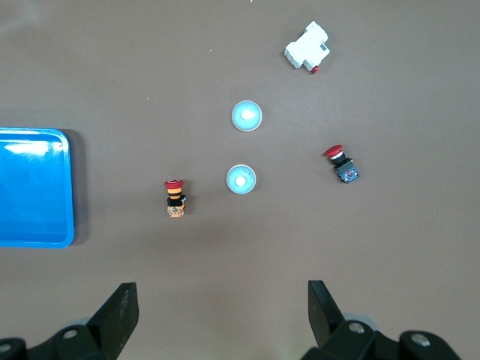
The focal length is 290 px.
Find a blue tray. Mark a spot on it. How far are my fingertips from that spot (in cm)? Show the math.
Where the fingertips would meet: pixel (222, 286), depth ≈ 16.4 cm
Blue tray: pixel (35, 172), depth ≈ 64.9 cm
Forward = object depth - fingertip depth = 64.9 - 16.4 = 48.5 cm
Right of the fingertips ≈ -45.4 cm
Down from the fingertips ≈ -8.0 cm
Straight-line distance = √(forward² + right² + down²) = √(48.5² + (-45.4)² + (-8.0)²) = 66.9 cm
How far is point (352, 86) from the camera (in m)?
0.602
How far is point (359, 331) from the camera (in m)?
0.101
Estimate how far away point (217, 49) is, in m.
0.603
